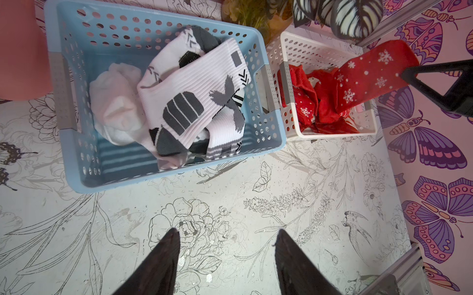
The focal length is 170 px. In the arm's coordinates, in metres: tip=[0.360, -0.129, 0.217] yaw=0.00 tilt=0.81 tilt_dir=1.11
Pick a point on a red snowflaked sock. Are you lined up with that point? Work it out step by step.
Red snowflaked sock: at (369, 76)
Going straight down, the gripper lands at: (175, 204)
Offset right in the picture: about 0.307 m
Offset up in the picture: about 0.213 m
Picture right, in the arm's axes = (cos(yaw), sin(yaw)) = (cos(0.00), sin(0.00)) = (1.000, 0.000)
Picture up, in the arm's axes = (-sin(yaw), cos(yaw)) = (0.000, 1.000)
Move = offset right * picture right + offset up * picture up = 0.307 * (1.000, 0.000) + 0.213 * (0.000, 1.000) = (0.307, 0.213) m
Target = tip + move = (0.360, -0.129) + (0.307, 0.213) = (0.667, 0.084) m
Length of the move = sqrt(0.307^2 + 0.213^2) = 0.374 m
Lined up (within 0.02 m)? 0.374 >= 0.02, so no
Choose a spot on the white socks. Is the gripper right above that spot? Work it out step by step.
White socks: at (189, 97)
Going straight down, the gripper lands at: (175, 204)
Offset right in the picture: about -0.004 m
Offset up in the picture: about 0.140 m
Picture right, in the arm's axes = (cos(yaw), sin(yaw)) = (cos(0.00), sin(0.00)) = (1.000, 0.000)
Picture up, in the arm's axes = (-sin(yaw), cos(yaw)) = (0.000, 1.000)
Move = offset right * picture right + offset up * picture up = -0.004 * (1.000, 0.000) + 0.140 * (0.000, 1.000) = (-0.004, 0.140) m
Target = tip + move = (0.360, -0.129) + (-0.004, 0.140) = (0.356, 0.011) m
Length of the move = sqrt((-0.004)^2 + 0.140^2) = 0.140 m
Lined up (within 0.02 m)? 0.140 >= 0.02, so no
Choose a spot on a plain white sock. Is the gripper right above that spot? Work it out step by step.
Plain white sock: at (115, 107)
Going straight down, the gripper lands at: (175, 204)
Offset right in the picture: about -0.090 m
Offset up in the picture: about 0.117 m
Picture right, in the arm's axes = (cos(yaw), sin(yaw)) = (cos(0.00), sin(0.00)) = (1.000, 0.000)
Picture up, in the arm's axes = (-sin(yaw), cos(yaw)) = (0.000, 1.000)
Move = offset right * picture right + offset up * picture up = -0.090 * (1.000, 0.000) + 0.117 * (0.000, 1.000) = (-0.090, 0.117) m
Target = tip + move = (0.360, -0.129) + (-0.090, 0.117) = (0.270, -0.012) m
Length of the move = sqrt((-0.090)^2 + 0.117^2) = 0.148 m
Lined up (within 0.02 m)? 0.148 >= 0.02, so no
